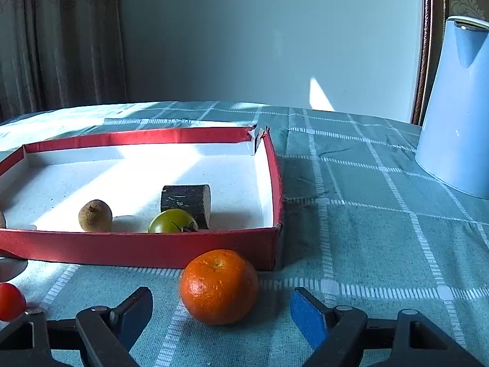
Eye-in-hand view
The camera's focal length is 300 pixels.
- Counting items across the picture from one side, which side, left or right, should you count from for the orange at (219, 283) to be counted before the kiwi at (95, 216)?
- Right
- When passing the orange at (219, 283) over to the kiwi, does the object travel leftward in the photo?
- Yes
- After applying np.flipud to the image, which would appear higher, the orange at (219, 283) or the kiwi?
- The orange
